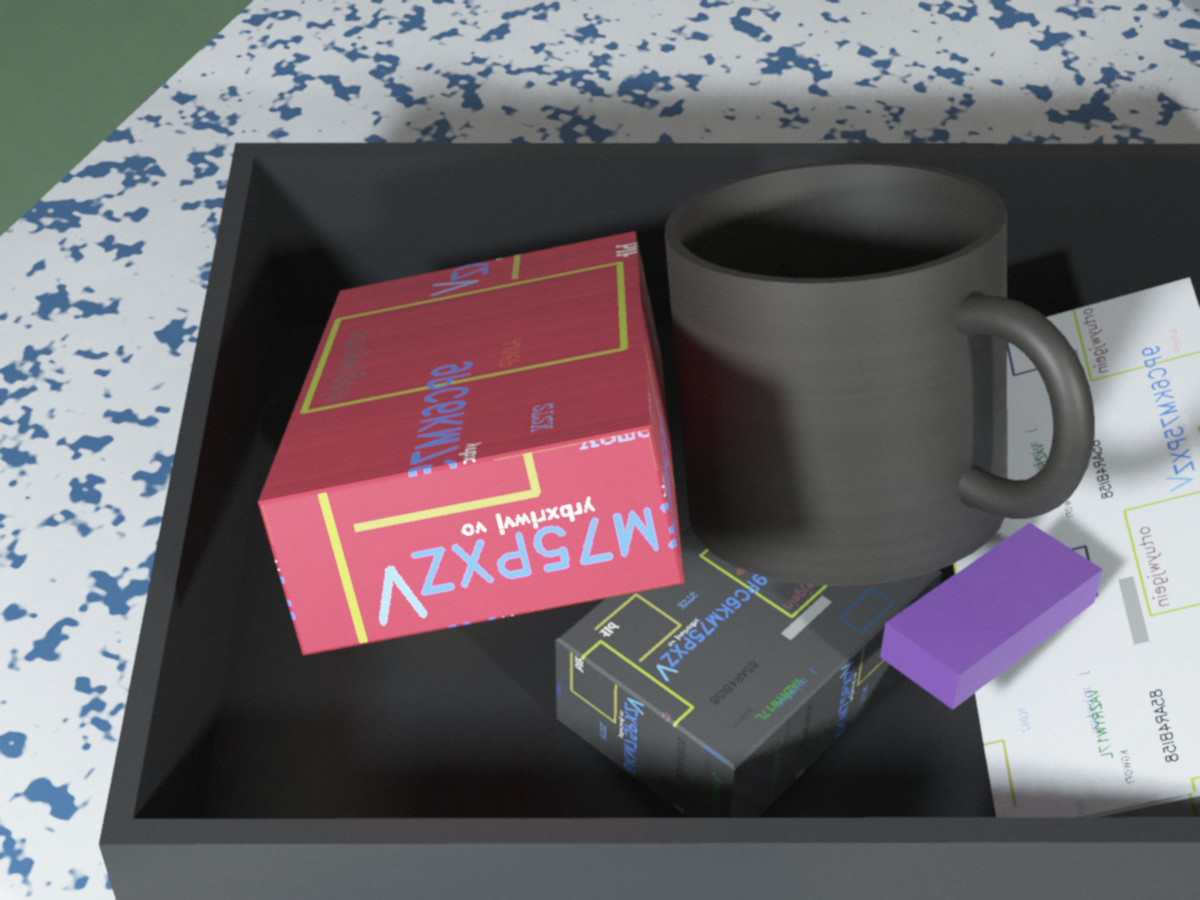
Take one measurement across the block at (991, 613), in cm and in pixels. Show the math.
Real span ≈ 2.7 cm
Edge pixels: (959, 571), (1023, 655)
Span in the image = √((1023 − 959)² + (655 − 571)²) = 106 px
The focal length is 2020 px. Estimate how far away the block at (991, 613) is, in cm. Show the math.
Depth = focal length × real span ÷ span in the image = 2020 × 2.7 ÷ 106 = 51.5 cm
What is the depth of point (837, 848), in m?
0.462
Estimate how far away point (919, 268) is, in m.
0.491
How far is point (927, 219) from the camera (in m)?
0.558
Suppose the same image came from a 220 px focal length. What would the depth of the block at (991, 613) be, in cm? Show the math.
Depth = focal length × real span ÷ span in the image = 220 × 2.7 ÷ 106 = 5.6 cm
